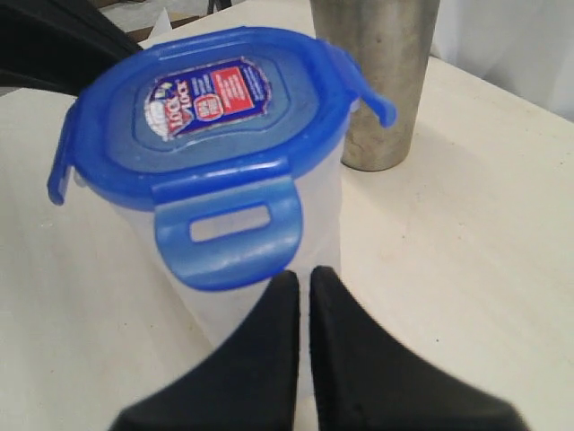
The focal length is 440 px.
In the depth comparison of point column 260, row 367 and point column 103, row 292, the closer one is point column 260, row 367.
The range from the camera to point column 100, row 207 is 35.2 centimetres.
The depth of point column 422, row 73 is 29.5 centimetres.
Of the two, point column 305, row 121 and point column 556, row 202, the one nearest the camera is point column 305, row 121.
